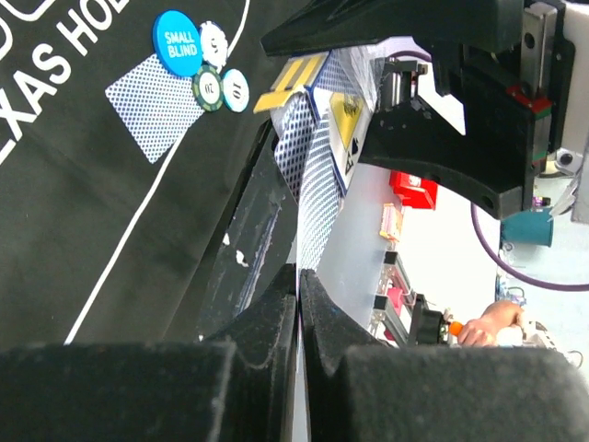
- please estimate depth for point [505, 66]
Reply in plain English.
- The camera is 167 millimetres from point [505, 66].
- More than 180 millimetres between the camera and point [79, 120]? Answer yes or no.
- yes
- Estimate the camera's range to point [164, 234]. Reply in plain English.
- That's 328 millimetres.
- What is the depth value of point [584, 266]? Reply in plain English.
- It's 2307 millimetres away.
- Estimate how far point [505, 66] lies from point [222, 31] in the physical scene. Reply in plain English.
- Around 281 millimetres, point to point.
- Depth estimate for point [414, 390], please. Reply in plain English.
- That's 31 millimetres.
